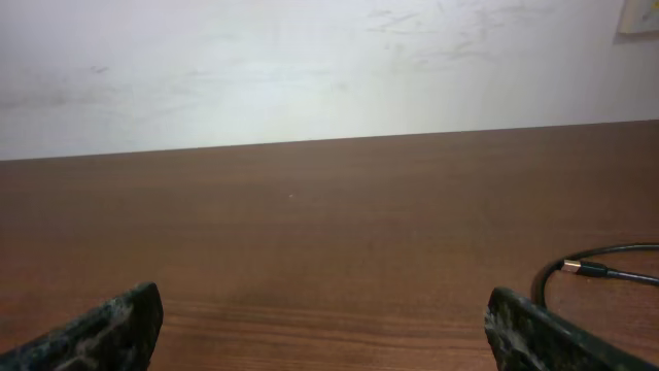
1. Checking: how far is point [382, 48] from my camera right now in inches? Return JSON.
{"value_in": 21.4}
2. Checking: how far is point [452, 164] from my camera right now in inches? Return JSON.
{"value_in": 19.6}
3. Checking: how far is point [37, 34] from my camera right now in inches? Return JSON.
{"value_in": 23.9}
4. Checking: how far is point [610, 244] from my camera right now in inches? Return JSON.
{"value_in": 12.8}
